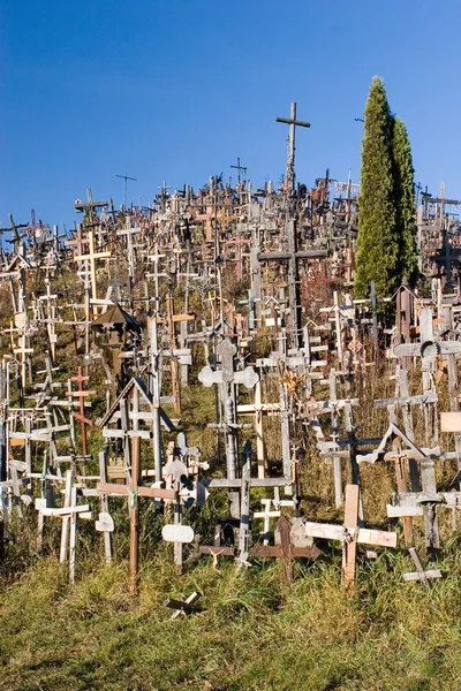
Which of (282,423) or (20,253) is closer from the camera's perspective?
(282,423)

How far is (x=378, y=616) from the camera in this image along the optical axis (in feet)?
19.4

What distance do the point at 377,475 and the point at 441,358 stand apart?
14.8ft

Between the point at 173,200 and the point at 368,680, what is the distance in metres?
22.6

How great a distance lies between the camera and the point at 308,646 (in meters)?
5.60

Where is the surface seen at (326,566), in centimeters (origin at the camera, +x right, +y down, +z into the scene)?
(87, 200, 657)

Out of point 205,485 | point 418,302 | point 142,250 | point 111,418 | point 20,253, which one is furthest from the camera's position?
point 142,250

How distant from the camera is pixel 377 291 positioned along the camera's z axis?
725 inches

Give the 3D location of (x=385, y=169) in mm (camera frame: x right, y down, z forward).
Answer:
(4186, -4746, 19547)

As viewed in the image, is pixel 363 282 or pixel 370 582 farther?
pixel 363 282

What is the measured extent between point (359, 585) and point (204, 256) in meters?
16.6

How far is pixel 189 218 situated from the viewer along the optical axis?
21562 millimetres

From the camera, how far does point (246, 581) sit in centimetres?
670

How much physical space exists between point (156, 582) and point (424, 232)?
2137cm

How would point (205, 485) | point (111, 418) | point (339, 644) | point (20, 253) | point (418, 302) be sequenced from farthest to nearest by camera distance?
point (20, 253)
point (418, 302)
point (111, 418)
point (205, 485)
point (339, 644)

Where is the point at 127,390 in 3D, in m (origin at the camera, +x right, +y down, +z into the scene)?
(-1.13, 0.50, 7.93)

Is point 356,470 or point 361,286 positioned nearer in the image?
point 356,470

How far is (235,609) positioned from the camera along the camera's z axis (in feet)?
20.8

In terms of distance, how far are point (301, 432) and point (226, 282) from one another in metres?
12.8

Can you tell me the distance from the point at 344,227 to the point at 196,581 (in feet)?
64.7

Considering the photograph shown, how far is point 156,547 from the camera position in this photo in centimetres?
752

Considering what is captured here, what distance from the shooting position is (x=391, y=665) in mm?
5266

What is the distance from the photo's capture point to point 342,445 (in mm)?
7691
